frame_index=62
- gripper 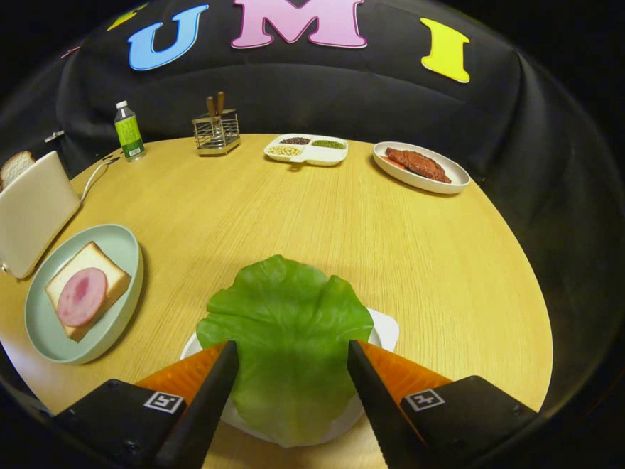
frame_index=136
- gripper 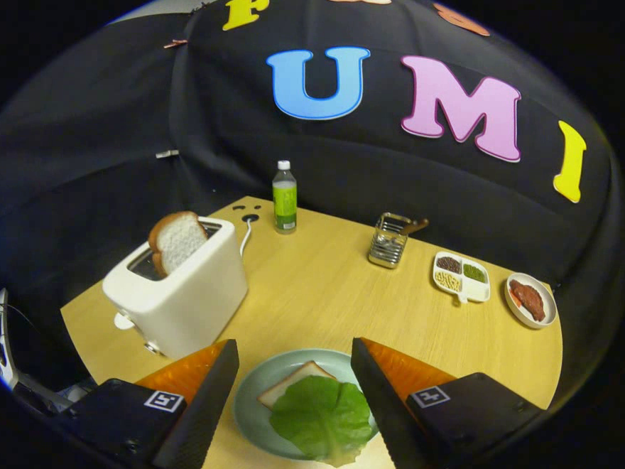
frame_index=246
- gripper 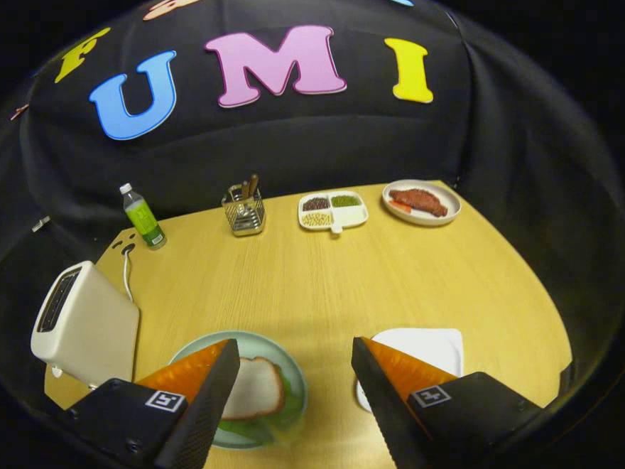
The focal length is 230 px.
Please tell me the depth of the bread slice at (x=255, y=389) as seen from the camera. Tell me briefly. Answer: 0.204 m from the camera.
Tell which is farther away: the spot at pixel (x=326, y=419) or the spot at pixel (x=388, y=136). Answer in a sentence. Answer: The spot at pixel (x=388, y=136) is further away.
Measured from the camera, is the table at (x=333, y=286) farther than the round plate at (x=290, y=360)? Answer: Yes
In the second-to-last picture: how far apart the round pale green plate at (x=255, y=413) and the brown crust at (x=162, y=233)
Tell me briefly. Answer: Approximately 0.288 m.
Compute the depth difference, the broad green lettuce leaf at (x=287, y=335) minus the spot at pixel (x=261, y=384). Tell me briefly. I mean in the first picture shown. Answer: 0.027 m behind.
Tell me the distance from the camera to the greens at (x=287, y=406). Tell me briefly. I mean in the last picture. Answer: About 0.193 m.
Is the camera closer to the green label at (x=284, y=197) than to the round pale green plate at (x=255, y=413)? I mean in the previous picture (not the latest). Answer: No
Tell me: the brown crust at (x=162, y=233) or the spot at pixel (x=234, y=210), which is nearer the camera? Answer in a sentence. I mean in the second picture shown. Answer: The brown crust at (x=162, y=233) is nearer.
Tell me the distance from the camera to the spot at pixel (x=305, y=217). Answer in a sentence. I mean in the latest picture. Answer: It's roughly 0.530 m from the lens.
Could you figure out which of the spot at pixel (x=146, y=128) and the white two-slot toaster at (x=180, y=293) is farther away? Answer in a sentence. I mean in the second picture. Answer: The spot at pixel (x=146, y=128) is the farther one.
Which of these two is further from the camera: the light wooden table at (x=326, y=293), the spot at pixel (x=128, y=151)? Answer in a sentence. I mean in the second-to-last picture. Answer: The more distant is the spot at pixel (x=128, y=151).
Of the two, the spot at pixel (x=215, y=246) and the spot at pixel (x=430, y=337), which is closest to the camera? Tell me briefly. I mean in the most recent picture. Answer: The spot at pixel (x=430, y=337), by the look of it.
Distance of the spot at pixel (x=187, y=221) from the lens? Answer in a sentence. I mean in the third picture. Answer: I'd say 0.648 m.
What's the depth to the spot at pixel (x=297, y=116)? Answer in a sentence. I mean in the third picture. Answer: It's 0.574 m away.
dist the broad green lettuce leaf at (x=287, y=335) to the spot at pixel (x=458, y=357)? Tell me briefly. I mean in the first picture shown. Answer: About 0.154 m, straight-line.
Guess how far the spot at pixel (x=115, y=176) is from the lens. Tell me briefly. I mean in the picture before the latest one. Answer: Close to 0.630 m.
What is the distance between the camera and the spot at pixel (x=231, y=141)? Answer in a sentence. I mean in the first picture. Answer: Its depth is about 0.464 m.
